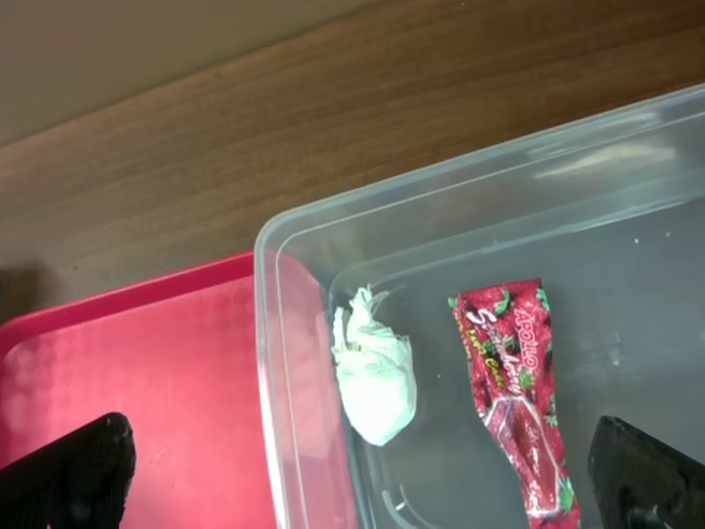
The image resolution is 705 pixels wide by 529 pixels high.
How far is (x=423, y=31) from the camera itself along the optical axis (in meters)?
0.40

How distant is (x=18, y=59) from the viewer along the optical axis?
416 millimetres

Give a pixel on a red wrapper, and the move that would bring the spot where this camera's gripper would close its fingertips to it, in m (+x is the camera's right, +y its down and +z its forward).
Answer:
(520,404), offset (0.091, 0.042, 0.164)

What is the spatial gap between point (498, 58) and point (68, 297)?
400 millimetres

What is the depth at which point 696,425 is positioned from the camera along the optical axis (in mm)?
246

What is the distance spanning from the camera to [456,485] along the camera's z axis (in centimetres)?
26.7

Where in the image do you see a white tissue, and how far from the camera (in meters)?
(376,385), 0.264 meters

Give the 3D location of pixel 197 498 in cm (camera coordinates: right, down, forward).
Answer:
(-9.9, 14.9, 30.4)

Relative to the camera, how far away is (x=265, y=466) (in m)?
0.30

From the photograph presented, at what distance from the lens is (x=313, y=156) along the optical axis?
0.38 metres

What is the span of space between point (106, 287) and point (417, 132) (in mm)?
279

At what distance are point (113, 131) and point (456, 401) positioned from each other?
0.40m

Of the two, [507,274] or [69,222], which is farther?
[69,222]

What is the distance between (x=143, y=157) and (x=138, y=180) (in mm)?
23

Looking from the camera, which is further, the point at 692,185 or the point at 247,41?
the point at 247,41

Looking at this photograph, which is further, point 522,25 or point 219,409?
point 522,25

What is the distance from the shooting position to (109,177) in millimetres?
438

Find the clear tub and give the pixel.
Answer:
(300, 384)

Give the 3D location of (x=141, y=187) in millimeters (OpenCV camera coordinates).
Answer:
(-186, -68, 422)

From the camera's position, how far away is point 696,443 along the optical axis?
24.4 centimetres
